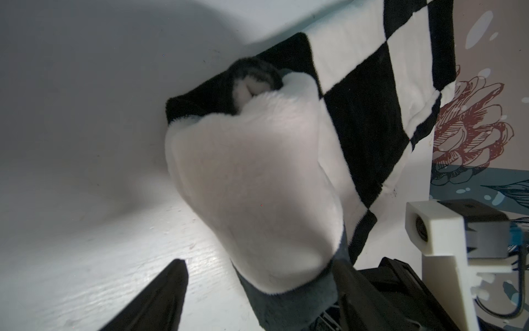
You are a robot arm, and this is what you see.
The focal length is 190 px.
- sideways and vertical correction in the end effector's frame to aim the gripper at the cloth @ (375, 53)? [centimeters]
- Right by 14.4 cm, then up by 9.8 cm.
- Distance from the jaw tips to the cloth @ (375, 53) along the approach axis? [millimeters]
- About 206 mm.
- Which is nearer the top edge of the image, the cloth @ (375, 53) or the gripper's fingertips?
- The cloth @ (375, 53).
